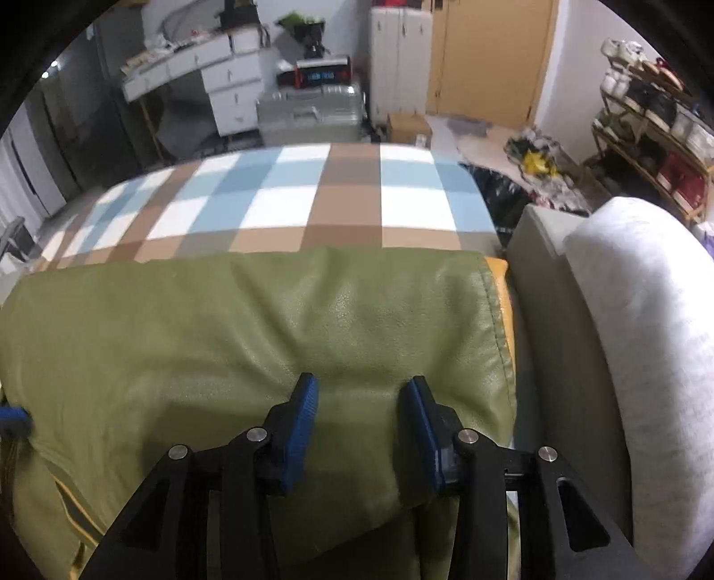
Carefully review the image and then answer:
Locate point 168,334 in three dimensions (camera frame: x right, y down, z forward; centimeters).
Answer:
(-10.4, 1.3, 11.8)

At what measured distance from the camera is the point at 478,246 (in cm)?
19.3

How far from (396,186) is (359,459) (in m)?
0.226

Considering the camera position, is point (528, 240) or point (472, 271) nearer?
point (472, 271)

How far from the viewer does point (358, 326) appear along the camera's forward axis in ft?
0.390

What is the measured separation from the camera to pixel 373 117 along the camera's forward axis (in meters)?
1.080

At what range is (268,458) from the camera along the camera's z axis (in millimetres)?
66

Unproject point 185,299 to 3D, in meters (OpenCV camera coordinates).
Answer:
(-0.098, -0.006, 0.126)

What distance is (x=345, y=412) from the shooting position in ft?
0.339

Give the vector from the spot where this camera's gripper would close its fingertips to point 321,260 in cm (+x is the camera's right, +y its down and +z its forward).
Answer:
(-2.4, -6.1, 0.7)

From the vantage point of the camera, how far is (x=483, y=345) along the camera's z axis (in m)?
0.109

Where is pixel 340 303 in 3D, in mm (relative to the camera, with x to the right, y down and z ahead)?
(-12, -3, 123)

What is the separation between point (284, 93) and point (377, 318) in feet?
3.931

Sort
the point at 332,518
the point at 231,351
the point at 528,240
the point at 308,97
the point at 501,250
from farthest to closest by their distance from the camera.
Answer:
the point at 308,97, the point at 501,250, the point at 528,240, the point at 231,351, the point at 332,518

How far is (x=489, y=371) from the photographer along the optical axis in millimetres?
103

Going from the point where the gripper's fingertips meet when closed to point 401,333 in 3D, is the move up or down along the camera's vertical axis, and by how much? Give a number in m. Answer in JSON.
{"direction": "up", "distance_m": 0.026}

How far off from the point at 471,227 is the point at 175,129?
71.00 inches

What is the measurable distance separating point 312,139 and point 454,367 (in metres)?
1.217

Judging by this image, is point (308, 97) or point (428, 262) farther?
point (308, 97)

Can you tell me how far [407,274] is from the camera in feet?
0.422

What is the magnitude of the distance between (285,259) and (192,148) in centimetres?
166.3

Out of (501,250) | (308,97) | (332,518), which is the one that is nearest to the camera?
(332,518)

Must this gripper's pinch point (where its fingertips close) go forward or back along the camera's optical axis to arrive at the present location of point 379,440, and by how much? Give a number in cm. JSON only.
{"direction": "back", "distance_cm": 3.3}

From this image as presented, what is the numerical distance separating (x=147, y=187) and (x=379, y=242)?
0.380 m

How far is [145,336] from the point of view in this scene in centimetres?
11.6

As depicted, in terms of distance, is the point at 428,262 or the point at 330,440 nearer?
the point at 330,440

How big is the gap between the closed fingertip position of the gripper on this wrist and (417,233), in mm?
125
